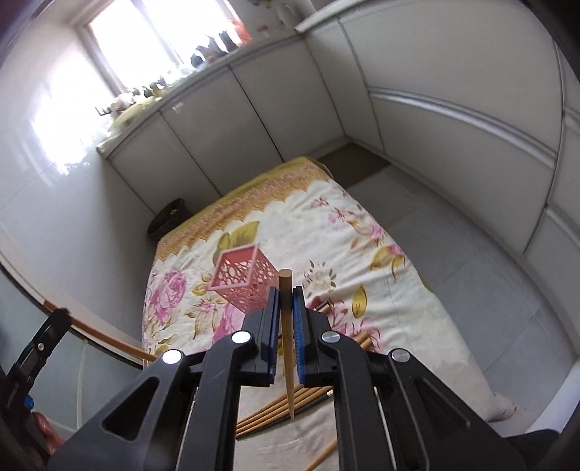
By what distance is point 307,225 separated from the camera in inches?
18.47

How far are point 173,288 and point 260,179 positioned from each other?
16.38 inches

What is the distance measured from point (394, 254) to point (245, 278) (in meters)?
0.26

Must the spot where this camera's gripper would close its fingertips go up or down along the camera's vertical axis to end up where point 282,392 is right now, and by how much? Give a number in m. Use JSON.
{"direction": "down", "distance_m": 0.177}

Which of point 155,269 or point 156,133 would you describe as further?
point 156,133

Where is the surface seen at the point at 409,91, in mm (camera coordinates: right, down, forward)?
(378, -454, 493)

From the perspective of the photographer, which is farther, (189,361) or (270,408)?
(270,408)

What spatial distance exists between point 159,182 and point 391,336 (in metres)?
1.25

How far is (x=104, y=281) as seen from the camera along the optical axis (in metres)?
0.61

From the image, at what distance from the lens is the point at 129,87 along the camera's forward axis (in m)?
1.08

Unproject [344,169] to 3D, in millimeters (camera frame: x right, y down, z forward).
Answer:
(309, -376, 1117)

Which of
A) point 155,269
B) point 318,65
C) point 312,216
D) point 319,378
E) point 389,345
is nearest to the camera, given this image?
point 319,378

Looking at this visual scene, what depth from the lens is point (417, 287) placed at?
0.901 feet

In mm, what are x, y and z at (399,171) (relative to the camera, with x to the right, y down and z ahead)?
(534, -321, 919)

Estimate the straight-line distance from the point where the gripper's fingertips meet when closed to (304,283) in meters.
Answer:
0.25

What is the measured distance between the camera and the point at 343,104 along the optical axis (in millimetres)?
964

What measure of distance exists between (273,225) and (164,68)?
64.18 inches

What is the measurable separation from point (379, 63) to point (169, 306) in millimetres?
962

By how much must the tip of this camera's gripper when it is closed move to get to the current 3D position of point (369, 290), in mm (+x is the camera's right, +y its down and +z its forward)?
(123, 38, 179)

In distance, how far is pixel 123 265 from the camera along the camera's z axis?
2.451ft

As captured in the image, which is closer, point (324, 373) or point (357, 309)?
point (324, 373)

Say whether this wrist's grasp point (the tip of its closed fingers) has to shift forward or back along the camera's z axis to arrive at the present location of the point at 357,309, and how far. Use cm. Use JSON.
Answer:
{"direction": "forward", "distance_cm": 17.0}

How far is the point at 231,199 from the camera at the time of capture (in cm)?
68.5

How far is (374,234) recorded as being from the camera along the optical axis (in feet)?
1.23

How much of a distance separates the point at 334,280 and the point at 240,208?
0.38m

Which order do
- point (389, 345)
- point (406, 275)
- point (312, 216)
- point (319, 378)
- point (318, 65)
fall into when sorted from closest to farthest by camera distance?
point (319, 378)
point (389, 345)
point (406, 275)
point (312, 216)
point (318, 65)

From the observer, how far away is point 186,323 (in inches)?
16.95
